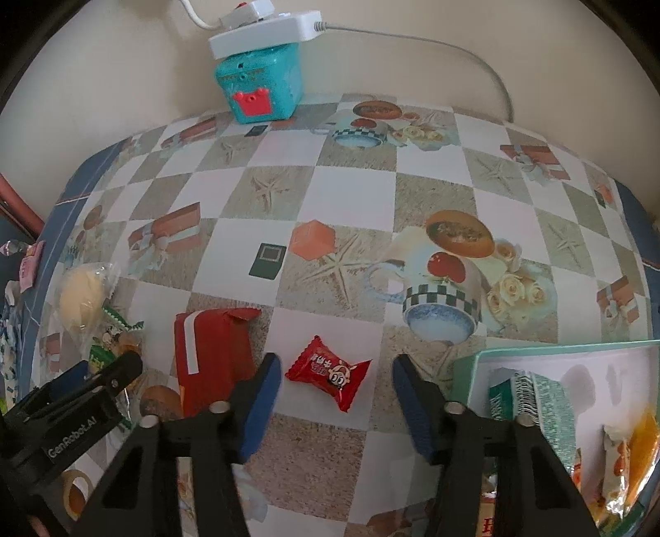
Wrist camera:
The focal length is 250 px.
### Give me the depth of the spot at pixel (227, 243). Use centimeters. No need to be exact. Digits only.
17

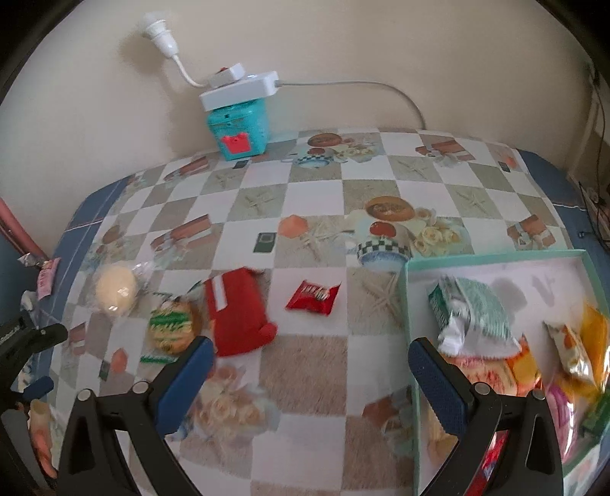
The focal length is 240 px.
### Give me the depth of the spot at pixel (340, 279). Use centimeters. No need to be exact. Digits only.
20

